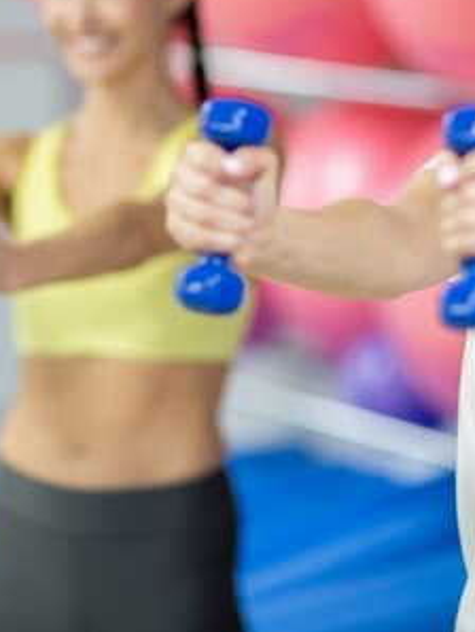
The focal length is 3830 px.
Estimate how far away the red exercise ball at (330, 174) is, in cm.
593.8
